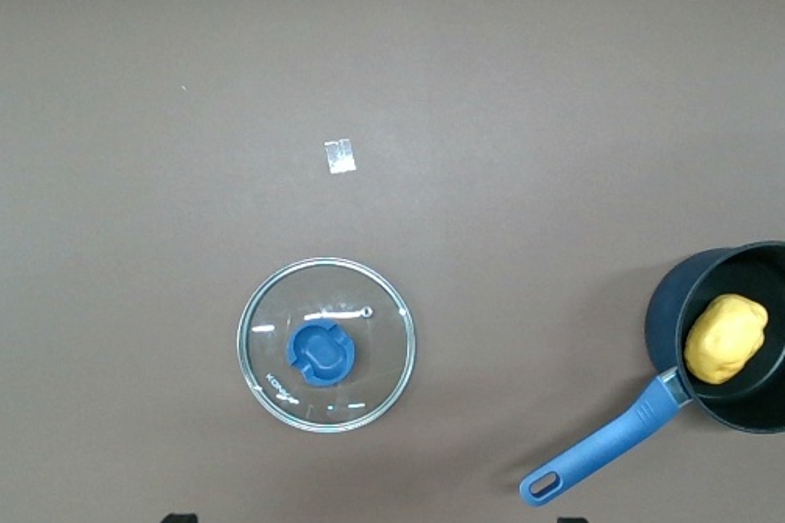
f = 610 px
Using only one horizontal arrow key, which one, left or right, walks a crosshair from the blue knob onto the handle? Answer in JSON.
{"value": "right"}
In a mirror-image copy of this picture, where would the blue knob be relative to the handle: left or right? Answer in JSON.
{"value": "right"}
